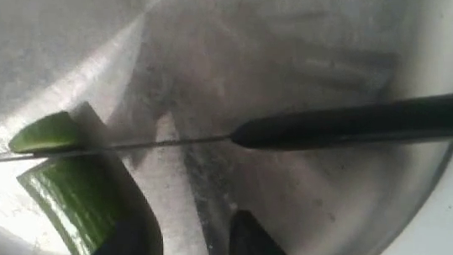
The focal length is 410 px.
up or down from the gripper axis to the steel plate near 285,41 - up
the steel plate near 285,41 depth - 0.17 metres
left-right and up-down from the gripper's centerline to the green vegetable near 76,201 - 0.03 metres to the left / 0.01 metres up
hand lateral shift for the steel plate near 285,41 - 0.04 metres to the right
